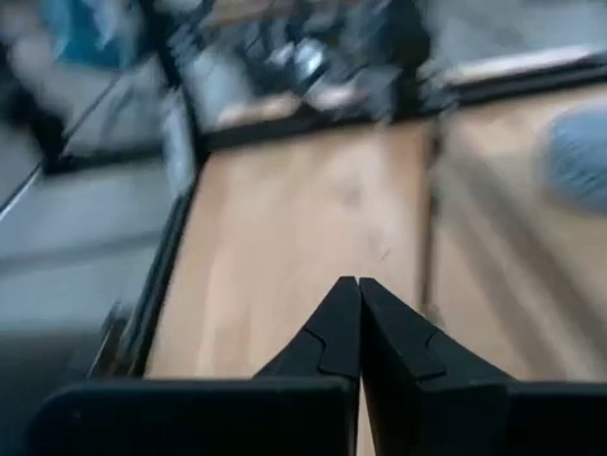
Q1. Say the depth of point (161, 308). In centimeters, please. Round it.
A1. Approximately 44 cm.

Q2. Need the camera-distance difference: point (12, 279) minus point (543, 57). In centimeters, please. Round it.
A2. Approximately 106 cm.

Q3. From the camera's point of view, is point (53, 341) more than 20 cm away? Return a boolean.
A3. True

Q4. how far is point (441, 232) from point (161, 308) in real life
In centimeters, please. Round it.
A4. Approximately 31 cm.

Q5. Looking at this photo, what's the depth of point (441, 232), in centimeters? Round it.
A5. Approximately 44 cm.

Q6. Checking: how far is point (233, 162) from my camera right now, in centimeters? Round it.
A6. Approximately 65 cm.

Q7. does point (378, 222) exceed 100 cm in distance from the camera
Return a boolean.
A7. False

